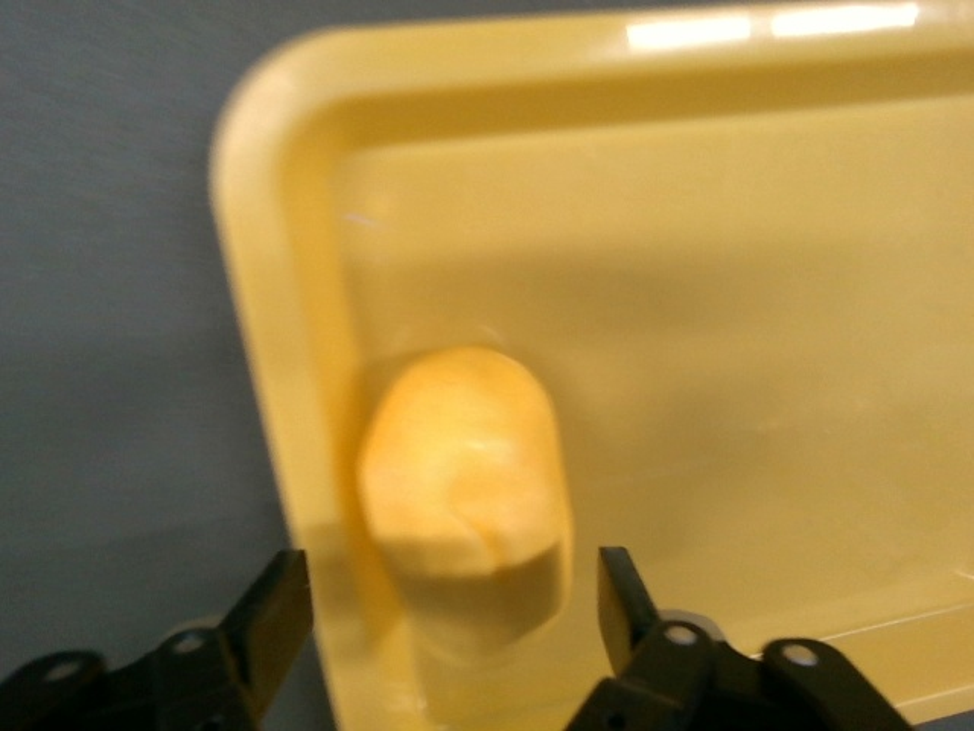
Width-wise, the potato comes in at six centimetres.
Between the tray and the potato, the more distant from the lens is the tray.
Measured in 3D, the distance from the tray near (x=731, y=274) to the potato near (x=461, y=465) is twelve centimetres.
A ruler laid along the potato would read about eight centimetres.
